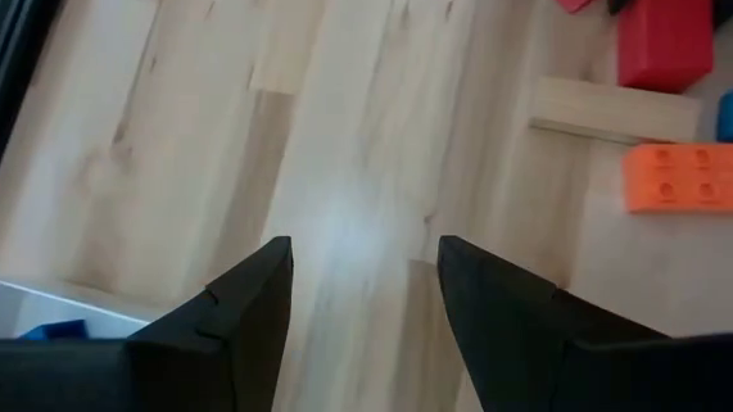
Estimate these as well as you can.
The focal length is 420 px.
- If y increases upward from the bottom of the image, is the y of the orange block at column 677, row 173 minus the y of the long red block at column 665, row 21 positive or negative?
- negative
- If the orange block at column 677, row 173 were pushed to the right in the image, would it end up nearer the photo's centre?
- no
- Are both of these false from the camera's view: 'the orange block at column 677, row 173 is left of the gripper' and 'the gripper is right of the orange block at column 677, row 173'?
- yes
